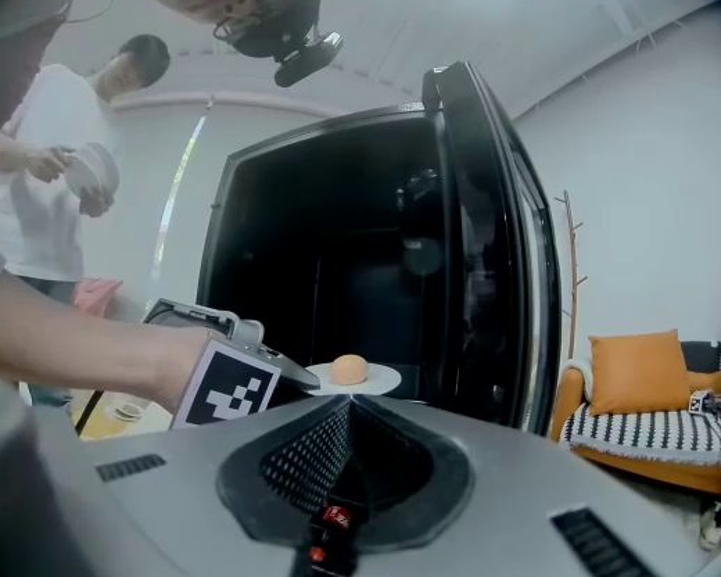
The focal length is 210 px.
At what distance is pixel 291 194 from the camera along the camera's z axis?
352mm

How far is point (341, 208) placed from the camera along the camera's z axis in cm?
41.9

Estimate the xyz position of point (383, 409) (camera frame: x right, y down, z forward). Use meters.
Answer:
(0.011, 0.055, 0.086)

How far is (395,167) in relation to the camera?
0.893ft

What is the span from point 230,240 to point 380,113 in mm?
281

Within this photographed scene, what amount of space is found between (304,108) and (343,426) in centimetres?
223.3

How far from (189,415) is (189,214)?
1.669 meters

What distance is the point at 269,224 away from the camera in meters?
0.368

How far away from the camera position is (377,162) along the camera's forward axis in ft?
0.900

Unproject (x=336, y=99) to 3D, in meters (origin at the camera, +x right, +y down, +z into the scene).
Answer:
(-0.198, -1.683, 1.484)

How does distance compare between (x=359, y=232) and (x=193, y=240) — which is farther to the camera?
(x=193, y=240)

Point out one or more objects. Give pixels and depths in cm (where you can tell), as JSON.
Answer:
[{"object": "plate", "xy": [383, 380]}, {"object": "fridge door", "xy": [491, 246], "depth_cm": 13.0}]

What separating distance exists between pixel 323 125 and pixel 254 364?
0.298 metres

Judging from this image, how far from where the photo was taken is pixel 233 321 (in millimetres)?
152

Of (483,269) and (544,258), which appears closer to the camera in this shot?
(483,269)

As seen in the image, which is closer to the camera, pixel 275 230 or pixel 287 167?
pixel 287 167

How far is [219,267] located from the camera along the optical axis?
0.276 metres

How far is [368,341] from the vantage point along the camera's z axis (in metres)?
0.493
